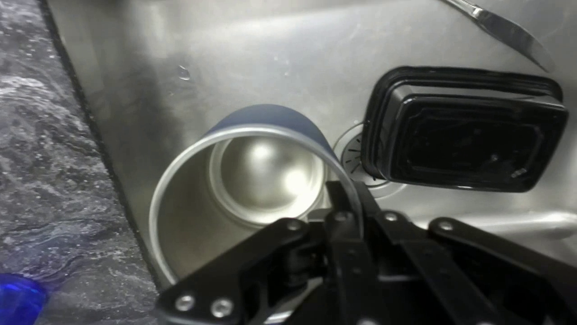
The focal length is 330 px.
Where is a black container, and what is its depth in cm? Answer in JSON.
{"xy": [466, 135], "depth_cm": 35.3}
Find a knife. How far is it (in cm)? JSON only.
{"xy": [509, 36], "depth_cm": 35.6}
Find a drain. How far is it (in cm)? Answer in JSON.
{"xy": [351, 157], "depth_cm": 43.1}
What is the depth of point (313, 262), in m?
0.12
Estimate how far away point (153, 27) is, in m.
0.36
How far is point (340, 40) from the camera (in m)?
0.37
